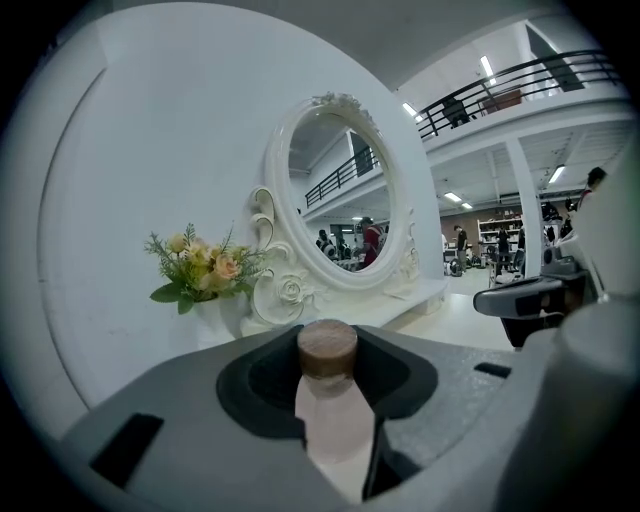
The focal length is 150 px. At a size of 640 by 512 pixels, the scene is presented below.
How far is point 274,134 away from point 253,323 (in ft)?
1.508

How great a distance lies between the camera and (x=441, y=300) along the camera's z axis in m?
0.472

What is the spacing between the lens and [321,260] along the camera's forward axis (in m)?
0.361

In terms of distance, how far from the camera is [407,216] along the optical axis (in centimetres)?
55.5

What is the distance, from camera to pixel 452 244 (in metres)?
3.817

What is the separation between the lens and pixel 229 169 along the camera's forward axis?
295 mm

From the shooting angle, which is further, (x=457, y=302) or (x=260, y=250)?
(x=457, y=302)

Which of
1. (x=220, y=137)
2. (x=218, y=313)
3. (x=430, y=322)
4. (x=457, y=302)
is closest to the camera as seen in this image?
(x=218, y=313)

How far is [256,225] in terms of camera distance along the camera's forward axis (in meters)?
0.304

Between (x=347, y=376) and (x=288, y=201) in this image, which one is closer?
(x=347, y=376)

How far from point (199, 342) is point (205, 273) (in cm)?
14.2

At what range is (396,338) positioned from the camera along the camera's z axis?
0.070 meters

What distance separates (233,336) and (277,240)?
227 millimetres

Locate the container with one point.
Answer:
(330,405)

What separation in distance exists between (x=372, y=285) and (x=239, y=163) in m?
0.495

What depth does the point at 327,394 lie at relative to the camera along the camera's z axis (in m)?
0.085

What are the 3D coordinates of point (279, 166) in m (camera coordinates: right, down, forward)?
(-0.097, -0.206, 0.319)

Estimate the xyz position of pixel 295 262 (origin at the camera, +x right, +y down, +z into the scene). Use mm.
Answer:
(-58, 19, 339)
